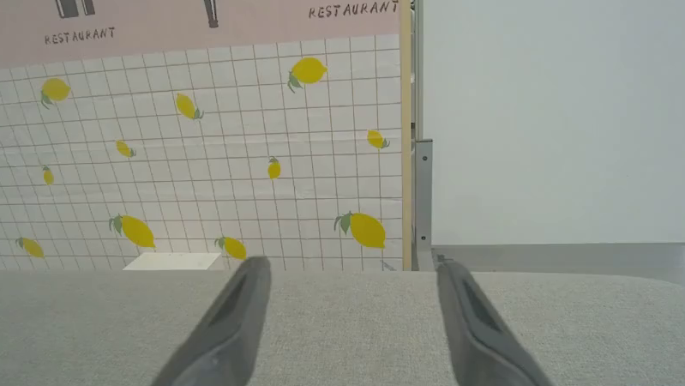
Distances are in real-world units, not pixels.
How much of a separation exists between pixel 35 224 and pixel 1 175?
0.491ft

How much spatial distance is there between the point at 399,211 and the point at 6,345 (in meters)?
0.74

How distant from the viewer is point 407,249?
3.247 feet

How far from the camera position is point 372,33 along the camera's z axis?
0.86m

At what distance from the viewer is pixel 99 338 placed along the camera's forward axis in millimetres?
373

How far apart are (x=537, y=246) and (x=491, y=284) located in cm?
78.9

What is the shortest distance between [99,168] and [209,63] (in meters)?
0.40

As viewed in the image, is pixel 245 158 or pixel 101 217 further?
pixel 101 217

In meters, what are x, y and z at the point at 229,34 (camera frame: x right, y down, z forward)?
(-0.232, -0.323, 0.901)

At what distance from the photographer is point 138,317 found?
0.41 meters

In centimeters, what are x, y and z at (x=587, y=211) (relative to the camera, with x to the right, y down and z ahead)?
(62.5, 4.8, 108.7)

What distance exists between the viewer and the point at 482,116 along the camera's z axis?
1.06 m

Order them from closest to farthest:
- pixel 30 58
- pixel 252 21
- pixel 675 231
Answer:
pixel 252 21 < pixel 30 58 < pixel 675 231

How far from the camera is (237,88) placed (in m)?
0.93

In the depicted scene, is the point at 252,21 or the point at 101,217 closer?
the point at 252,21

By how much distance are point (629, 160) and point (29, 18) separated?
1.42 meters

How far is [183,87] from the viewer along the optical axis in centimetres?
94.9

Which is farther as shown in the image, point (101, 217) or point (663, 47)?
point (101, 217)

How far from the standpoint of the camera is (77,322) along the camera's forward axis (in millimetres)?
402

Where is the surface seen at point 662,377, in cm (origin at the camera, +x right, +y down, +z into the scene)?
(23.0, 13.2, 29.2)

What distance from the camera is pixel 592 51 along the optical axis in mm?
976

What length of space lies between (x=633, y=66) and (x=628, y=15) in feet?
0.36

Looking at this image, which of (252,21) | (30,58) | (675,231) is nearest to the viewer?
(252,21)
